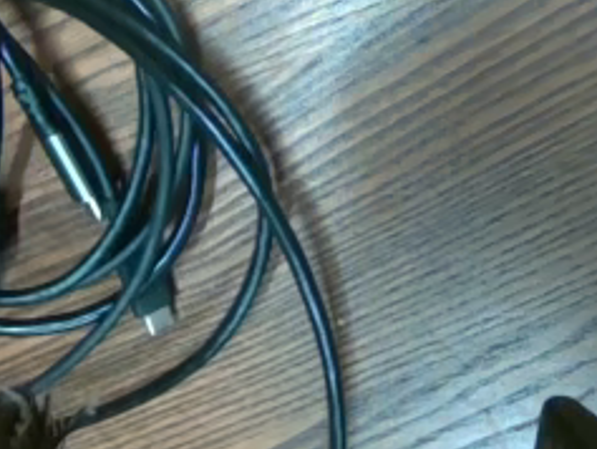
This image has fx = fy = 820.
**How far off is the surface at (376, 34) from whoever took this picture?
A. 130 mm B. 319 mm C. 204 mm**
C.

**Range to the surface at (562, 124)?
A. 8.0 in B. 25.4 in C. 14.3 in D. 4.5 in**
A.

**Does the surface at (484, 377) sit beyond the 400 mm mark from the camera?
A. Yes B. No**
B.

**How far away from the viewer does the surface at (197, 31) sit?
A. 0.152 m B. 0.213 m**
B.

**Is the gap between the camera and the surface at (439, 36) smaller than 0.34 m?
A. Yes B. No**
A.

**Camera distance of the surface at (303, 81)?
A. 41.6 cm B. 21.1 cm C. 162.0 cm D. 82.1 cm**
B.

